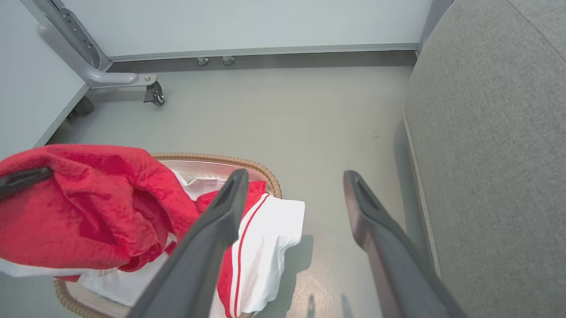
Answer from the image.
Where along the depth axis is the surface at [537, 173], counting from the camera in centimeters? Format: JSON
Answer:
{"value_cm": 16.4}
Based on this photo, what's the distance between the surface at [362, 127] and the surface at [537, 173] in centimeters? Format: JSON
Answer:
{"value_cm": 41.2}
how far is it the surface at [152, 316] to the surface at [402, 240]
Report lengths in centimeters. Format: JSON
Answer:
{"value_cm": 6.9}
